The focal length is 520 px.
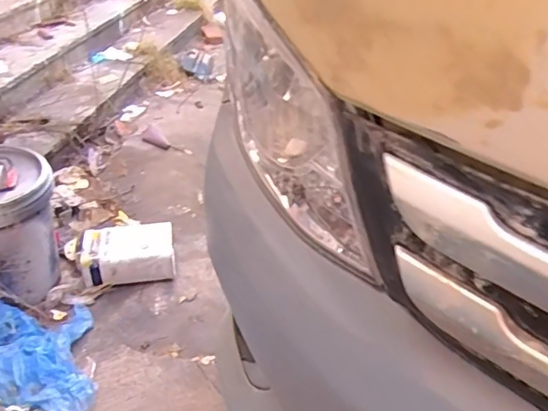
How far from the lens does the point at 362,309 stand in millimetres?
439

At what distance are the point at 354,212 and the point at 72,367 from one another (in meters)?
1.042

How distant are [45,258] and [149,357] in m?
0.400

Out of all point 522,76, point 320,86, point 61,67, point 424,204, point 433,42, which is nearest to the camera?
point 522,76

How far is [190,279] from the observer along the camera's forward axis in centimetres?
156.1

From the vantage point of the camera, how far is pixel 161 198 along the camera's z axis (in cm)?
194.0

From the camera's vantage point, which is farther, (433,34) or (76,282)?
(76,282)

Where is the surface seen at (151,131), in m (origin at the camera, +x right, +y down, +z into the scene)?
(-0.560, -0.339, 2.341)

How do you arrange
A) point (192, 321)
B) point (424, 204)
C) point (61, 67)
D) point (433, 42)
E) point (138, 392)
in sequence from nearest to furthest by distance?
point (433, 42) → point (424, 204) → point (138, 392) → point (192, 321) → point (61, 67)

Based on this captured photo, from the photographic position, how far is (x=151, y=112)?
2694 mm

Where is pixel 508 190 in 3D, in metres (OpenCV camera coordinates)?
(0.134, -0.008, 0.305)

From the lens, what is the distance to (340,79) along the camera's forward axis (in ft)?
1.190

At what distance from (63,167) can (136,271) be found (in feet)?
2.857

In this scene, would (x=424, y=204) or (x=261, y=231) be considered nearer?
(x=424, y=204)

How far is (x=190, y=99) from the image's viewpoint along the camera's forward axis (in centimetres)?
282.8

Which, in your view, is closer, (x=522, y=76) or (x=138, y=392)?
(x=522, y=76)

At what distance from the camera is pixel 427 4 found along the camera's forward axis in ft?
0.965

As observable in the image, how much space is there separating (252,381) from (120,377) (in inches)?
24.58

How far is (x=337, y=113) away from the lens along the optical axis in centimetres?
38.4

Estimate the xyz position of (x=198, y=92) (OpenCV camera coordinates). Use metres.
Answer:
(-0.420, -0.633, 2.872)

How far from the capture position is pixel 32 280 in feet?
4.611

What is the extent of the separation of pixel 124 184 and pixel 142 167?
0.174 metres

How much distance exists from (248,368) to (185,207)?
1217 millimetres
